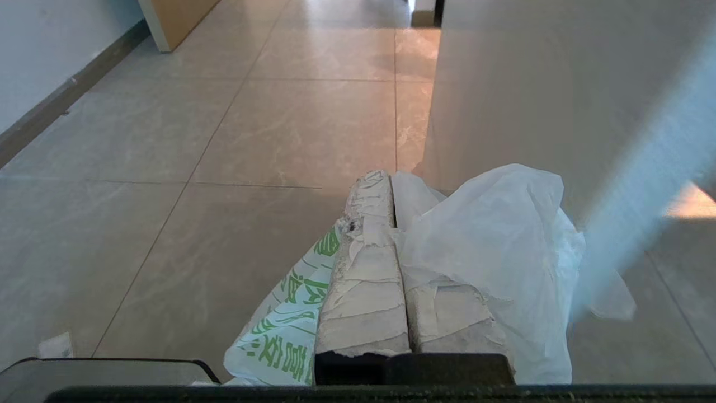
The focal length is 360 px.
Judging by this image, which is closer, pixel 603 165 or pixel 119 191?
pixel 603 165

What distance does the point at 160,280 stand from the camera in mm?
829

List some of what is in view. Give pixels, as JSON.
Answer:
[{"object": "trash bag", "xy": [492, 235]}]

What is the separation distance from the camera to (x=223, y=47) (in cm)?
166.6

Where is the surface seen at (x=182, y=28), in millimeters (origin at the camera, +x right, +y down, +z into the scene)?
(-835, -817, 1705)

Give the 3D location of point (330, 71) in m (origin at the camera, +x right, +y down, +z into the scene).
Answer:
(-0.119, -0.534, 1.498)

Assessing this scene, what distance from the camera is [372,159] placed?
111.4cm

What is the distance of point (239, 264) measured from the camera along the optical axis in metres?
0.859

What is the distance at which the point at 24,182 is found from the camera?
1.061 m

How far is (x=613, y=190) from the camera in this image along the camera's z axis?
0.196 metres

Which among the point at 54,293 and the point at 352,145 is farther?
the point at 352,145

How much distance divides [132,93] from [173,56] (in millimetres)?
313

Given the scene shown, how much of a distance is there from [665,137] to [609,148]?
2.4 cm

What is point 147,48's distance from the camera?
1670 mm

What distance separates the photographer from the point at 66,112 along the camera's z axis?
130.8 cm

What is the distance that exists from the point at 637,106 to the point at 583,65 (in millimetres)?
55

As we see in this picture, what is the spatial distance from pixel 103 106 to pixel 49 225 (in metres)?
0.595

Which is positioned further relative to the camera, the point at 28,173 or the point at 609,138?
the point at 28,173
